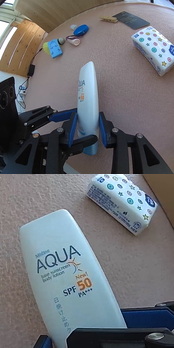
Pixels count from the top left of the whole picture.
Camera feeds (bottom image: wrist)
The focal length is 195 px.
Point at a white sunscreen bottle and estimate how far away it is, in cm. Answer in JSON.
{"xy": [62, 275], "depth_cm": 11.2}
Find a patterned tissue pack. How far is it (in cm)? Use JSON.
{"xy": [121, 199], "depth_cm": 18.2}
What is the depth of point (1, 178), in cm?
15.9
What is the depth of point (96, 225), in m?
0.191
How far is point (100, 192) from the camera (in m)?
0.184
